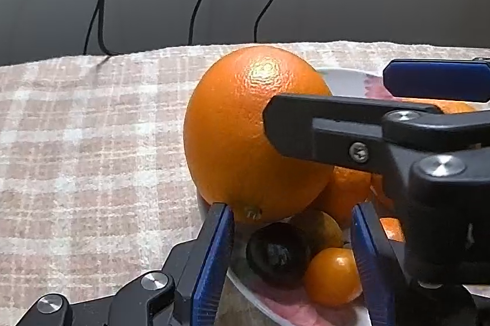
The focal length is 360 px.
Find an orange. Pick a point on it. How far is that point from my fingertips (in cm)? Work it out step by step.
Where the fingertips would meet: at (292, 213), depth ≈ 13.1 cm
Orange: at (233, 163), depth ≈ 12.1 cm
Ahead = object depth - fingertip depth = 12.1 - 13.1 = -1.0 cm
Right of the fingertips ≈ -2.0 cm
Down from the fingertips ≈ -2.0 cm
Total distance = sqrt(ahead^2 + right^2 + down^2) = sqrt((-1.0)^2 + (-2.0)^2 + (-2.0)^2) = 3.0 cm
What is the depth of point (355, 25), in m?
0.49
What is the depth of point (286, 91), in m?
0.13
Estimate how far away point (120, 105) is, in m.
0.22
